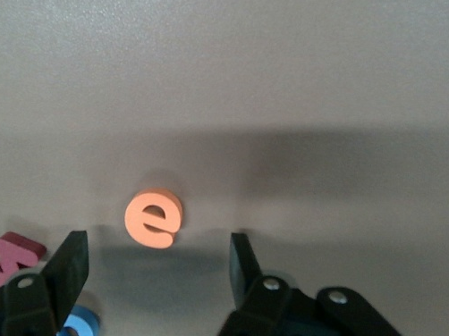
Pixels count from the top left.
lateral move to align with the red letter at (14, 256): left by 6.9cm
